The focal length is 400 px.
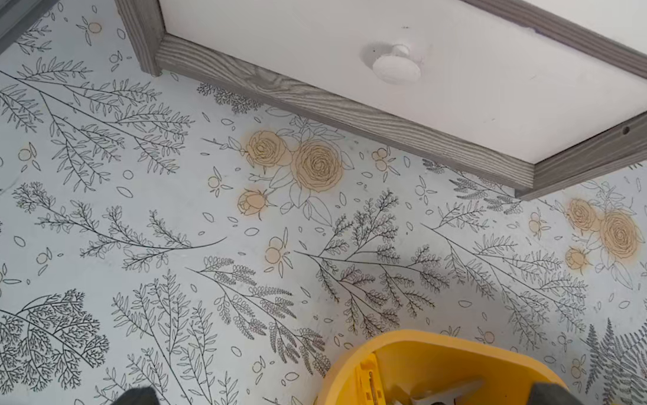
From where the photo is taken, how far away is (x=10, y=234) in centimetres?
25.0

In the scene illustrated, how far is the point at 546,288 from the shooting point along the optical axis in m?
0.322

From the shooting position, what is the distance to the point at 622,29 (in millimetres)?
152

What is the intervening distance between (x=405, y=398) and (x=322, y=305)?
0.081 meters

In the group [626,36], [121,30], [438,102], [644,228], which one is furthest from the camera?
[644,228]

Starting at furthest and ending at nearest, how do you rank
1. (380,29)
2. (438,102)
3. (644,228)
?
(644,228), (438,102), (380,29)

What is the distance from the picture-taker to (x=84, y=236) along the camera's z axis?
0.847ft

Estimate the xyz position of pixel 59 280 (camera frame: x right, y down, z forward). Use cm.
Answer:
(-15.9, 4.4, 25.1)

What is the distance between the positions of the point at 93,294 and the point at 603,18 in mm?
296

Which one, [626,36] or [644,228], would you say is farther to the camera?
[644,228]

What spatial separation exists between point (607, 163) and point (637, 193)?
165mm

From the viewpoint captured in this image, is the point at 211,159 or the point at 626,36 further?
the point at 211,159

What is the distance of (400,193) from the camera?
31.2cm

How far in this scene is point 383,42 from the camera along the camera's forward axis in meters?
0.222

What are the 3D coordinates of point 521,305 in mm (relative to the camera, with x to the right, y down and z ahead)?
(156, 75, 314)

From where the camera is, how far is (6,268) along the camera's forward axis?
0.807 feet

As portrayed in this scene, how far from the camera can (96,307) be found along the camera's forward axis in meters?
0.252

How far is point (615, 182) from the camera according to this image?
0.362 metres

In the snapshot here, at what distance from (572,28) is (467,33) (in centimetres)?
5.2

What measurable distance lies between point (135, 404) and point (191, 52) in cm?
22.9

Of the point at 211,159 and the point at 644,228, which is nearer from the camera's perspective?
the point at 211,159

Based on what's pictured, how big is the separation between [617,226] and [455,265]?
16.9cm

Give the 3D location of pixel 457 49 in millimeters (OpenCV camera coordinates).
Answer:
(73, -78, 211)
